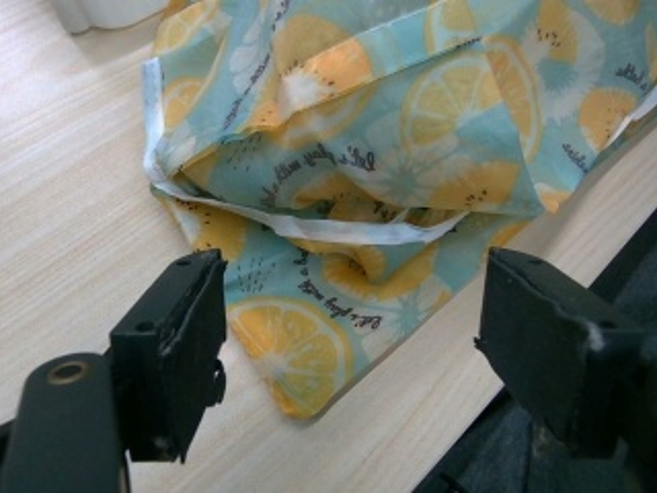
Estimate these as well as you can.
**Question:** Which is the more faraway one, the spot at (290, 428) or the spot at (331, 111)?
**Answer:** The spot at (290, 428).

**Question:** Can you tell me which is farther away, the spot at (306, 329) or the spot at (643, 272)?
**Answer:** The spot at (643, 272).

**Question:** From where this photo was taken, how far away is the spot at (440, 311)? Roughly is fine.
**Answer:** 174 millimeters.

